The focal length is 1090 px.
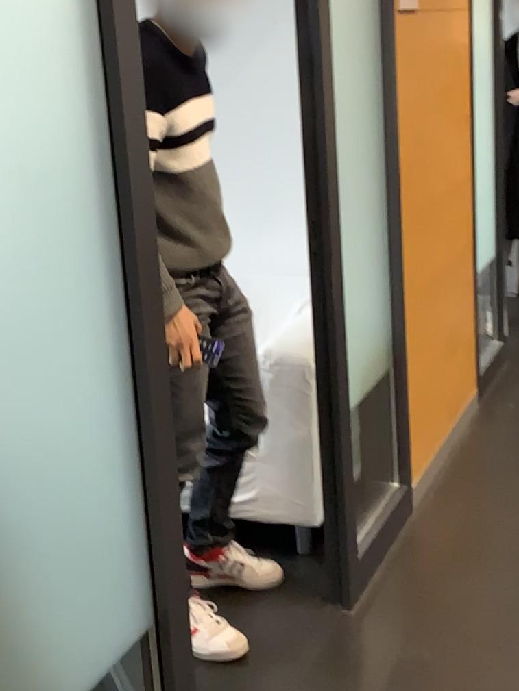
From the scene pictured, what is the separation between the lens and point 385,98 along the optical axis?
3282 mm

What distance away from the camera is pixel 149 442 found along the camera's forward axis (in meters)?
1.99

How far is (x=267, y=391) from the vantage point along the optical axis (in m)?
3.31

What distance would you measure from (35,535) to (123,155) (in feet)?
2.03

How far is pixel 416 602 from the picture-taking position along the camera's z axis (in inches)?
118

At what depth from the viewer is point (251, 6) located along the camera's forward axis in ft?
12.4

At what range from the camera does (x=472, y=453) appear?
399 centimetres

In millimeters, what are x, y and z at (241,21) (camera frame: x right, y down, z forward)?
(-63, -1136, 3769)

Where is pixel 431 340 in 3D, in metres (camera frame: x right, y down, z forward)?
(0.60, -0.02, 3.85)

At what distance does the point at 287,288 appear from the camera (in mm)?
3947

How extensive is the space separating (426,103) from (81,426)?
2.34 m

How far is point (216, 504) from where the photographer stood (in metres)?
3.09

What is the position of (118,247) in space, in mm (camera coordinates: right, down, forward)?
(-237, -164, 1824)

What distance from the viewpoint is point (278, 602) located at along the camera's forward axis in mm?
3033
